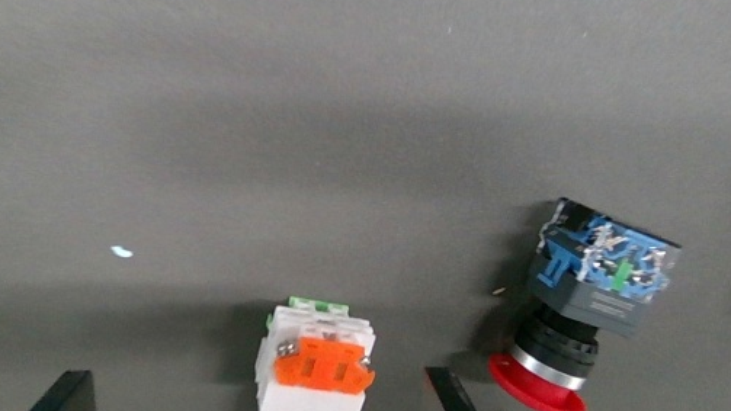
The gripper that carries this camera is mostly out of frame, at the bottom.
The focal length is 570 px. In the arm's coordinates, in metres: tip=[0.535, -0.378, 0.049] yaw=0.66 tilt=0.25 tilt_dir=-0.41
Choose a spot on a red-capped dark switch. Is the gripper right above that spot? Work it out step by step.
Red-capped dark switch: at (583, 304)
Going straight down, the gripper lands at: (251, 311)
Error right in the image ≈ 0.115 m
Error up in the image ≈ 0.011 m
Image right, in the arm's axes = (cos(yaw), sin(yaw)) = (cos(0.66), sin(0.66)) = (0.790, 0.613)
Image up, in the arm's axes = (-sin(yaw), cos(yaw)) = (-0.613, 0.790)
Move = error right × image right + error up × image up = 0.115 × (0.790, 0.613) + 0.011 × (-0.613, 0.790) = (0.084, 0.079) m
New position = tip + move = (0.535, -0.378) + (0.084, 0.079) = (0.619, -0.299) m
Length of the move = √(0.084² + 0.079²) = 0.115 m
Lined up (within 0.02 m)? 0.115 ≥ 0.02, so no
